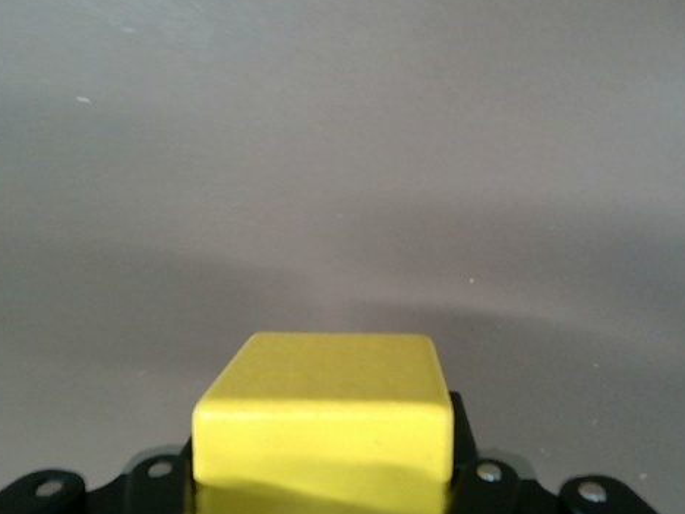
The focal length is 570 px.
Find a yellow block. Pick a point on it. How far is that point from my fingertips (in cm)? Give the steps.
Where the fingertips would meet: pixel (344, 422), depth ≈ 16.4 cm
Yellow block: pixel (324, 429), depth ≈ 10.7 cm
Ahead = object depth - fingertip depth = 10.7 - 16.4 = -5.7 cm
Right of the fingertips ≈ 0.0 cm
Down from the fingertips ≈ -1.9 cm
Total distance = √(ahead² + right² + down²) = √((-5.7)² + 0.0² + (-1.9)²) = 6.0 cm
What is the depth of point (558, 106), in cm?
22.4
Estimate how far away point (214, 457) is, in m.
0.108
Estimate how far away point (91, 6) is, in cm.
22.3
